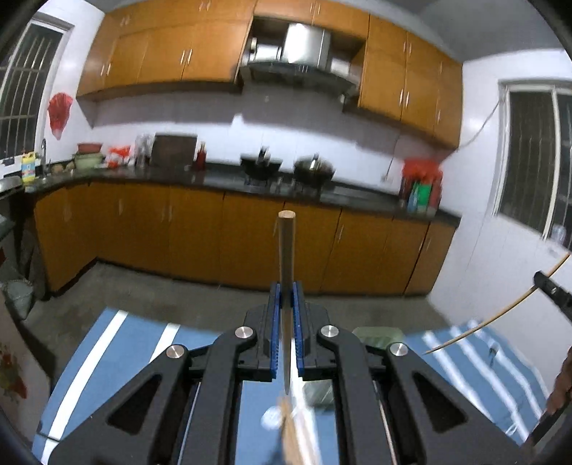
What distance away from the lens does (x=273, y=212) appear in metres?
1.399

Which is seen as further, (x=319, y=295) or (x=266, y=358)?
(x=319, y=295)

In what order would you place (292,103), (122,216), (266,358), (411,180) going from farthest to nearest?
(411,180), (292,103), (122,216), (266,358)

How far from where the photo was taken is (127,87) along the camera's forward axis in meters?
1.175

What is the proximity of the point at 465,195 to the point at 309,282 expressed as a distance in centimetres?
158.7

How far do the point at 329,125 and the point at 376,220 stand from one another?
936 millimetres

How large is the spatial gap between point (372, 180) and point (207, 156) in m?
1.518

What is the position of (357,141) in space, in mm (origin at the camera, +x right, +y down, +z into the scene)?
(646, -820, 1828)

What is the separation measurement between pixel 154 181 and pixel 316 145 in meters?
1.325

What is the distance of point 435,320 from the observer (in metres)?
1.500

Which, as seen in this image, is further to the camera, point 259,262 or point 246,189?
point 259,262

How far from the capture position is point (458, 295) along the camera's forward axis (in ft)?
4.736

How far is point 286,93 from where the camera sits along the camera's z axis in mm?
1639

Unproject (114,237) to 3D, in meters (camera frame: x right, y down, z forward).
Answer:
(-1.321, 0.037, 1.343)

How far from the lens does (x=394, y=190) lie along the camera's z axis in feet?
6.580

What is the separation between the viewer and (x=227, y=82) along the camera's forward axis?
1.292 meters

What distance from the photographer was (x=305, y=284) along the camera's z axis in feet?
5.318

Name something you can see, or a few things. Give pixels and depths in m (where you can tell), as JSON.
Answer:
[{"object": "cabinets", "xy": [200, 232], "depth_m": 1.399}, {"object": "thin stick", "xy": [504, 312]}, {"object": "dark counter", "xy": [229, 178]}, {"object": "hood", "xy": [298, 70], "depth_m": 1.206}, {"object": "chopstick", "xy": [286, 250]}]
